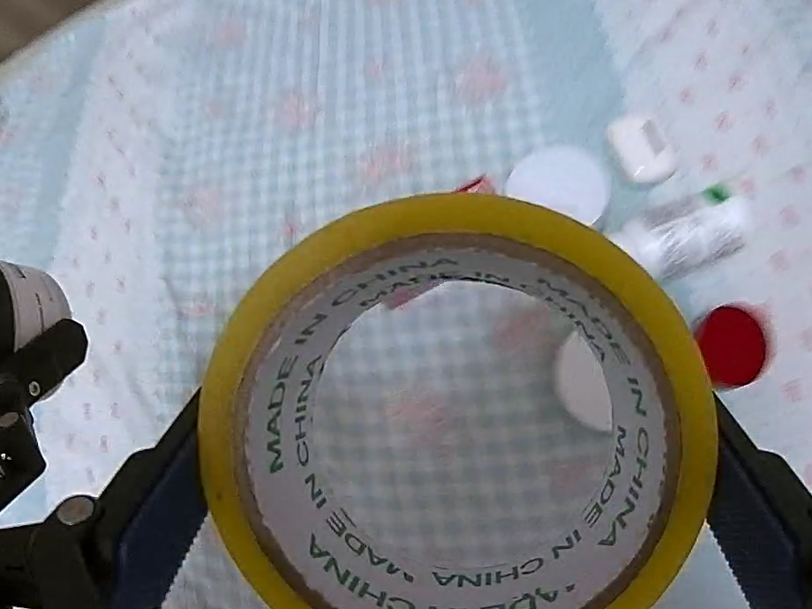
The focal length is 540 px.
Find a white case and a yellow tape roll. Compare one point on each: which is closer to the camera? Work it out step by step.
White case: at (642, 146), depth ≈ 37.9 cm
Yellow tape roll: at (274, 541), depth ≈ 8.9 cm
Compare the depths: 8.9 < 37.9
Closer to the camera: yellow tape roll
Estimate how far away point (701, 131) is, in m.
0.385
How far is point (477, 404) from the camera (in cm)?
35.2
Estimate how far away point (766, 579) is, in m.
0.065
